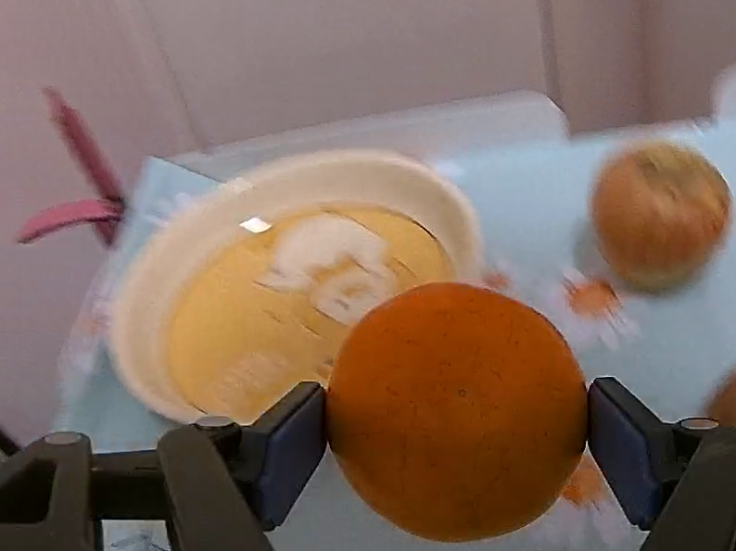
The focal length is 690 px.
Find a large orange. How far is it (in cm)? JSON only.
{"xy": [454, 408], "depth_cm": 12.7}
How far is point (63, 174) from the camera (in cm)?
100.1
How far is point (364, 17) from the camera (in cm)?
126.9
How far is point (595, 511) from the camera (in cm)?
25.3
